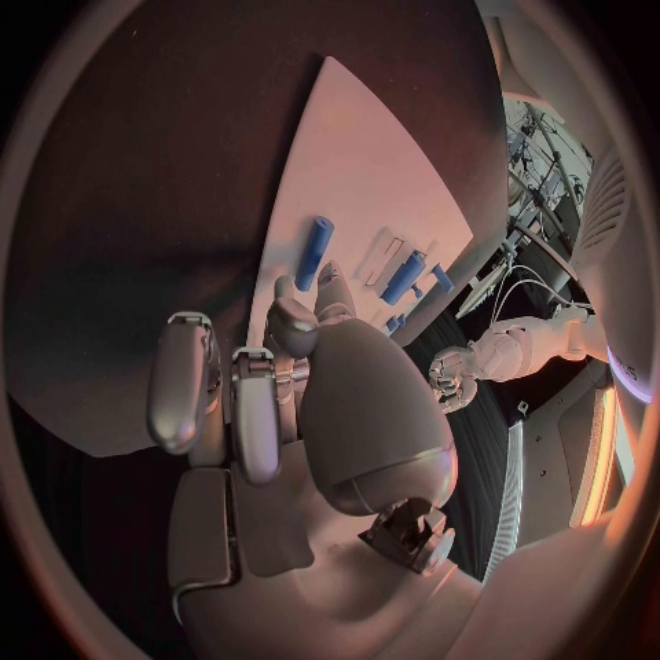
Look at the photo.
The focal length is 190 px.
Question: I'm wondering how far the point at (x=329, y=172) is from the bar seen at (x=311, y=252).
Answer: ~0.045 m

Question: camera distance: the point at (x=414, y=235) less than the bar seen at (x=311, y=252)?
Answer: no

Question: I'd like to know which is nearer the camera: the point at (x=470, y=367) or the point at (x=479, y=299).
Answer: The point at (x=470, y=367) is nearer the lens.

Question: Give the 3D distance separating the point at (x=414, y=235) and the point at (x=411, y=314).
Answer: ~0.307 m

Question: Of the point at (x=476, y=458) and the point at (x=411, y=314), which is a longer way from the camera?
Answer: the point at (x=476, y=458)

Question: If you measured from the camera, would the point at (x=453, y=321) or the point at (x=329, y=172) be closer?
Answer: The point at (x=329, y=172), I think.

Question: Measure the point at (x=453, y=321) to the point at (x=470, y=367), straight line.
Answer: About 2.242 m apart.

